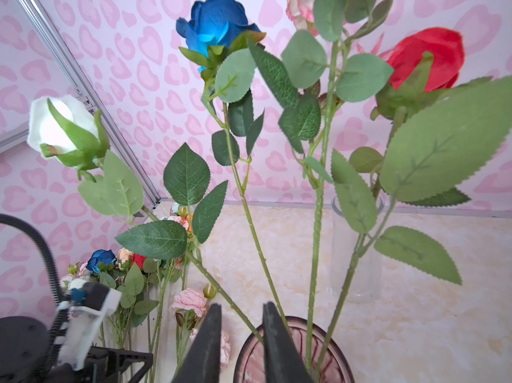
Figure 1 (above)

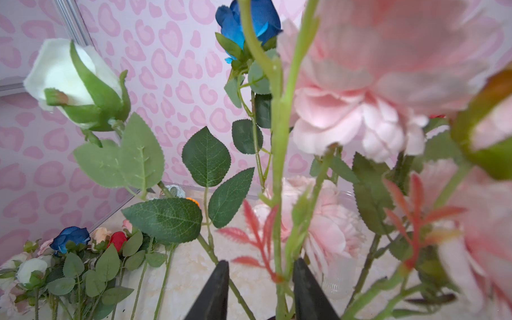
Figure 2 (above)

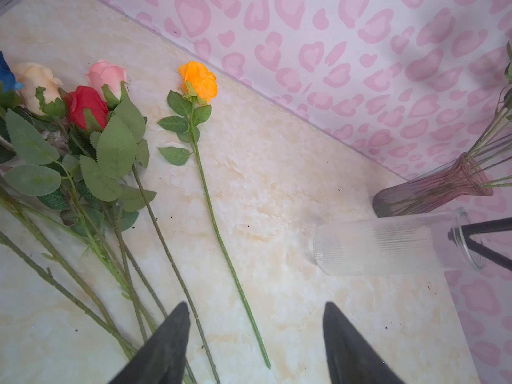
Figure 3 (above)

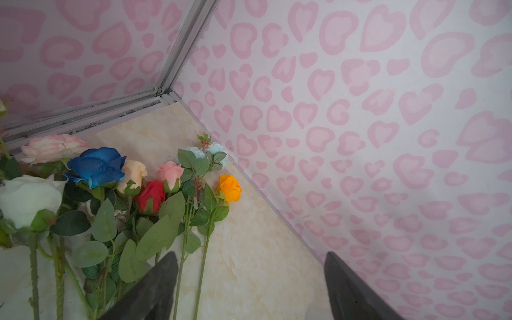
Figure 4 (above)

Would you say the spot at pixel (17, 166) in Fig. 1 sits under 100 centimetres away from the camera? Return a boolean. True
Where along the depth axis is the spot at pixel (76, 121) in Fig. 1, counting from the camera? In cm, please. About 15.4 centimetres.
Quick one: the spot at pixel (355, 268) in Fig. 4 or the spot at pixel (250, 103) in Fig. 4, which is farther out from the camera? The spot at pixel (355, 268) in Fig. 4.
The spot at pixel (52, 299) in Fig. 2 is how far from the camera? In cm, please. About 38.8 centimetres.
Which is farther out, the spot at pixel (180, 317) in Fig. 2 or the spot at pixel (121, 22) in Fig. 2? The spot at pixel (121, 22) in Fig. 2.
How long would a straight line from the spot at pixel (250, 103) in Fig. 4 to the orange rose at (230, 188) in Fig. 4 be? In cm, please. About 22.7 centimetres.
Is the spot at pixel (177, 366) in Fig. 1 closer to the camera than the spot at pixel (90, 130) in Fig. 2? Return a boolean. False
